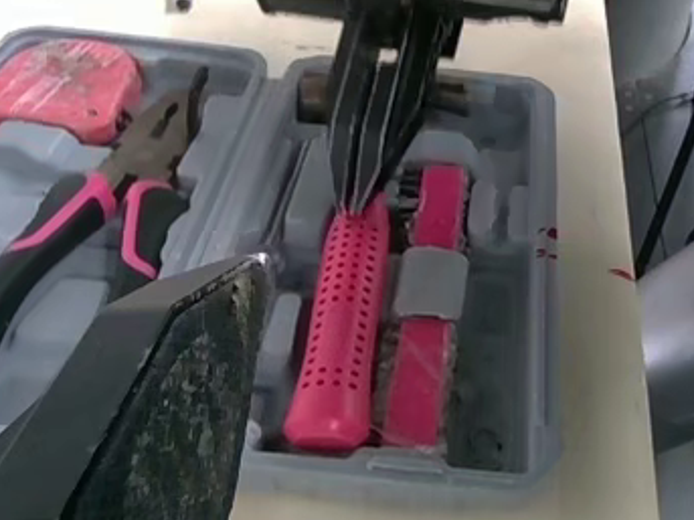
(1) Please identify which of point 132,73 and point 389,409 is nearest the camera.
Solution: Point 389,409
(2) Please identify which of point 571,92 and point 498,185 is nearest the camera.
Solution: Point 498,185
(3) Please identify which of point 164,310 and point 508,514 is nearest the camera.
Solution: Point 164,310
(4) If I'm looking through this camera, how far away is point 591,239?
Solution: Approximately 29.7 cm
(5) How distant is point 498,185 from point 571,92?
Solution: Approximately 9.0 cm
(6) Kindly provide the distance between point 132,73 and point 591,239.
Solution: Approximately 20.3 cm
